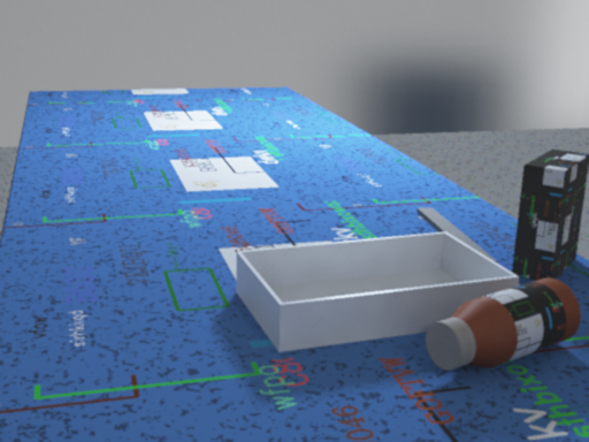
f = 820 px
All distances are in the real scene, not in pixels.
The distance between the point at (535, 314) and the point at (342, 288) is 16.6 cm.
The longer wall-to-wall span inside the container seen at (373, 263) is 17.5 cm.
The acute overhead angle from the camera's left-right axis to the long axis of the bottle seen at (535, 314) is 35 deg.
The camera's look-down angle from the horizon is 18 deg.
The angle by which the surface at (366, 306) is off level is 90 deg.
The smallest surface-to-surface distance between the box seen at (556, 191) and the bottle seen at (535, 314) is 9.4 cm.
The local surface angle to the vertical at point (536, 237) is 0 deg.
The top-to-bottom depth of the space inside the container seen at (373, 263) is 3.1 cm.
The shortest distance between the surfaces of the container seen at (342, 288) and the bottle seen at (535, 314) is 1.3 cm.
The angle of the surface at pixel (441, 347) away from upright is 0 deg.
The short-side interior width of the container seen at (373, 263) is 10.0 cm.
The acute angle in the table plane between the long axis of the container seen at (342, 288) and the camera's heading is 70 deg.
